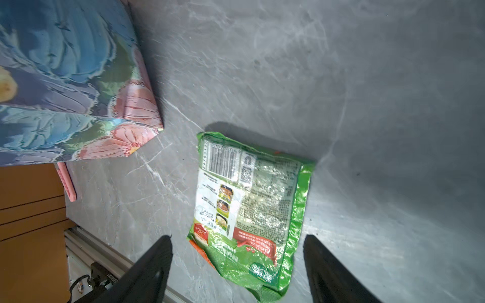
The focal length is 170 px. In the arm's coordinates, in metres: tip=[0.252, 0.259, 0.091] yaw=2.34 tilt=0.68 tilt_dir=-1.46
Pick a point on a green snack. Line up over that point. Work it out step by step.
Green snack: pixel (253, 183)
Spot straight below the gripper: (274, 203)
Error right in the picture ≈ -0.019 m
Error up in the picture ≈ 0.015 m
Picture right, in the arm's axes = (cos(yaw), sin(yaw)) = (cos(2.34), sin(2.34)) = (-0.696, 0.718)
Picture up, in the arm's axes = (-sin(yaw), cos(yaw)) = (-0.718, -0.696)
Move = error right × picture right + error up × picture up = -0.019 × (-0.696, 0.718) + 0.015 × (-0.718, -0.696) = (0.002, -0.024) m
Target = tip + move = (0.252, 0.259) + (0.002, -0.024) = (0.254, 0.235) m
Distance to move = √(0.002² + (-0.024)²) = 0.024 m
Lined up to begin with (within 0.02 m)? 0.024 ≥ 0.02, so no
